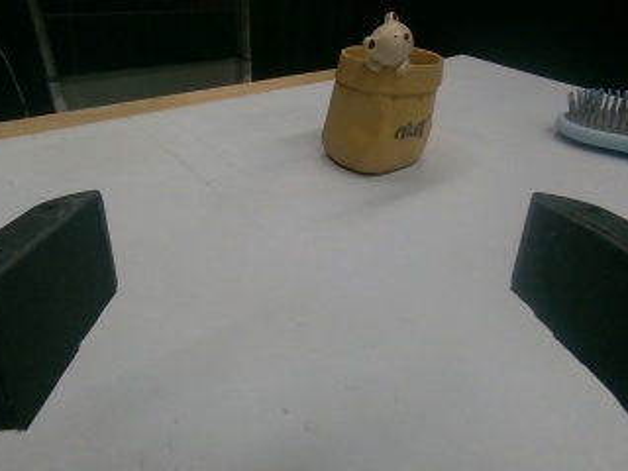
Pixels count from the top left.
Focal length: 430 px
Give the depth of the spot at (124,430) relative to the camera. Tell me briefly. Roughly 0.146 m from the viewpoint.
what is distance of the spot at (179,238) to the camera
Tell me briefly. 0.239 m.
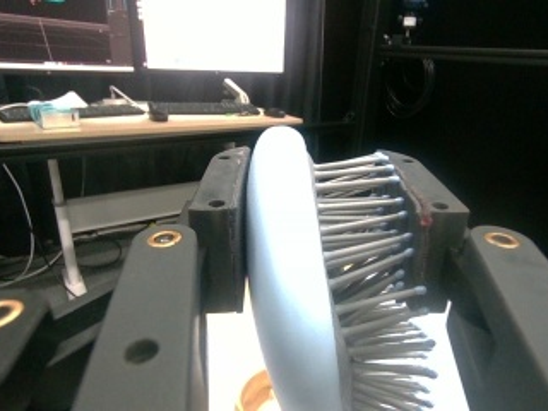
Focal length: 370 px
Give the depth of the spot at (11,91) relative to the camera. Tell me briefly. Roughly 1.604 m from the viewpoint.
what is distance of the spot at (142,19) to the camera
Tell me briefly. 1.448 m.
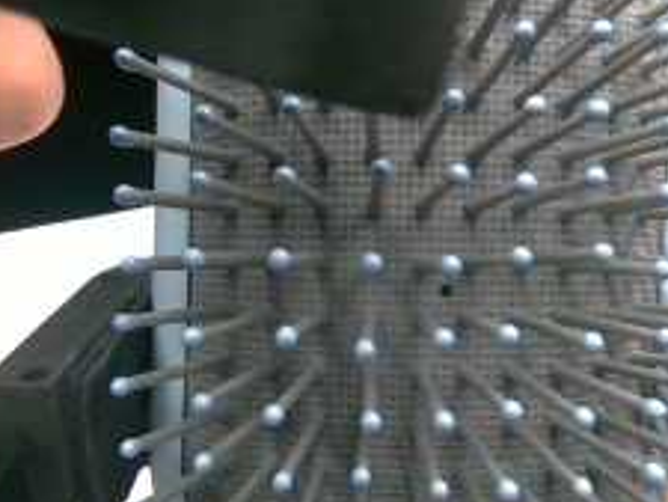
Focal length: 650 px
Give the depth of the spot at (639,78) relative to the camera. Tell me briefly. Roughly 0.081 m from the viewpoint.
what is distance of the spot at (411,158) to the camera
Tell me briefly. 0.081 m.
